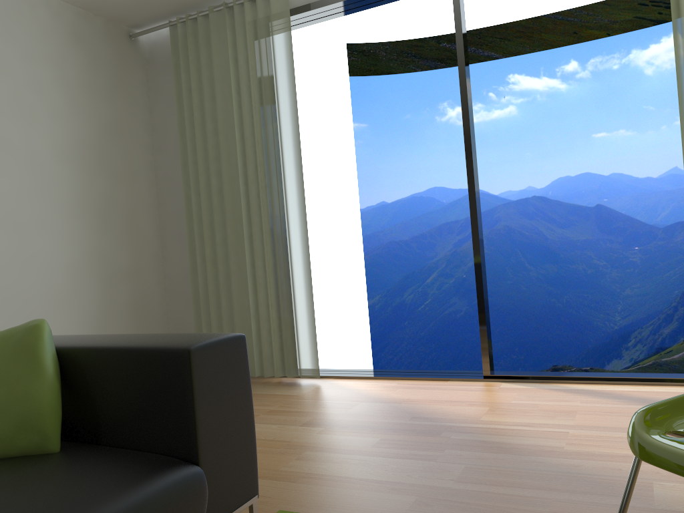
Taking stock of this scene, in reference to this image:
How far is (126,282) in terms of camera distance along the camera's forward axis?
167 inches

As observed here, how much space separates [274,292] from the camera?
3987 millimetres

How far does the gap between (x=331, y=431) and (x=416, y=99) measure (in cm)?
780

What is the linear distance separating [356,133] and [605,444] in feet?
25.8

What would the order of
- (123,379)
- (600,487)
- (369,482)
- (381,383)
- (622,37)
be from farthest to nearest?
(622,37) > (381,383) > (369,482) > (600,487) > (123,379)

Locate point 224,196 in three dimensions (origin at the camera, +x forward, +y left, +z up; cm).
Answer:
(410, 82, 41)

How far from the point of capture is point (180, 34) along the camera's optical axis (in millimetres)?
4221

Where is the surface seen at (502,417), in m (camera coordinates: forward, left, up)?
(2.76, -0.75, -0.75)

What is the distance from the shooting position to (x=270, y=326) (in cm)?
397

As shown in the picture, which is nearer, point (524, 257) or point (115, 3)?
point (115, 3)

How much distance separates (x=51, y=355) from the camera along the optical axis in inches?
63.1

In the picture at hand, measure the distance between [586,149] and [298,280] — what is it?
6652mm

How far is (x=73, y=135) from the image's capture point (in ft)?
12.9

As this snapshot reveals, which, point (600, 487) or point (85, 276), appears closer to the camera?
point (600, 487)

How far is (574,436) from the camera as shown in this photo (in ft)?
7.91

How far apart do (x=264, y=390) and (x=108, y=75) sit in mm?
2483

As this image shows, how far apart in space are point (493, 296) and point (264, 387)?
21.0 feet

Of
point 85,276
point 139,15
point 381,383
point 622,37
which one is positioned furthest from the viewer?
point 622,37

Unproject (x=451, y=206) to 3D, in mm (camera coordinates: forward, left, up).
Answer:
(9624, -1774, 819)

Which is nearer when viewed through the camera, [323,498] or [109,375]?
[109,375]

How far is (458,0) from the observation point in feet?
11.5

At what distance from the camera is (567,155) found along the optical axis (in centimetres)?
904

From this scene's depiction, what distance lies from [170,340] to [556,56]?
29.4 feet
